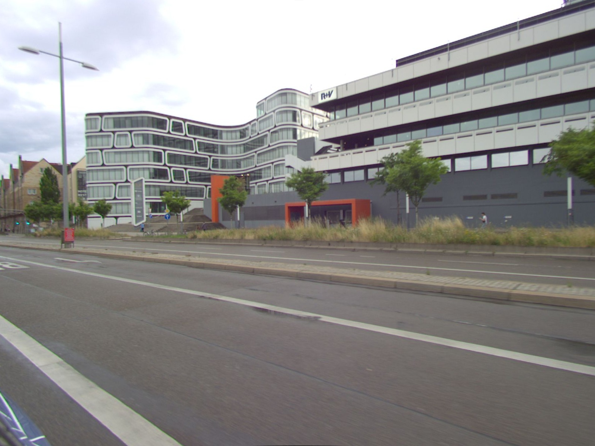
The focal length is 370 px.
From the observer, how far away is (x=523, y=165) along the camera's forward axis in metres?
35.3

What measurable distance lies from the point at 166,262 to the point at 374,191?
34992 millimetres

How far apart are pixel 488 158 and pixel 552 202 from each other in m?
7.01

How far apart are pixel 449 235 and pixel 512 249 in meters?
3.14

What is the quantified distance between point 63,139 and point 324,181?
18.2m

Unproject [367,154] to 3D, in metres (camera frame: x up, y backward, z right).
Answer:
(8.04, -44.52, 8.40)

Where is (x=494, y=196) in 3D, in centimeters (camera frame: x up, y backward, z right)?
(256, -3687, 1969)

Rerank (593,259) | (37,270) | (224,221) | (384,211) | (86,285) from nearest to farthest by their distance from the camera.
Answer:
(86,285) → (37,270) → (593,259) → (384,211) → (224,221)

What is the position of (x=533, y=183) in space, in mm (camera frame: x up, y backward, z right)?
(3650, -34626, 22169)

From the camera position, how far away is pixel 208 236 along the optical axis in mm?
33670

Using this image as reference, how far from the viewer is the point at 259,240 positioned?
94.6ft

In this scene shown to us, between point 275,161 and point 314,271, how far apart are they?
70.9 metres

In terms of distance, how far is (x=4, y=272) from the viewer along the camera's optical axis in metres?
12.7

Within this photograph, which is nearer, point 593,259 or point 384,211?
point 593,259

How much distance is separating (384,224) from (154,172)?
67.4 metres

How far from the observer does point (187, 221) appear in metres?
64.3

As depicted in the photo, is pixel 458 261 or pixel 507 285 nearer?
pixel 507 285

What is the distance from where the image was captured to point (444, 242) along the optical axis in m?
19.6

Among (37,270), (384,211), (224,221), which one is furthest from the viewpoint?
(224,221)

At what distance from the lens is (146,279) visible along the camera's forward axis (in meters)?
10.1

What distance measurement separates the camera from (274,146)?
7838cm

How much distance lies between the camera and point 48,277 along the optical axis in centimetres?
1111
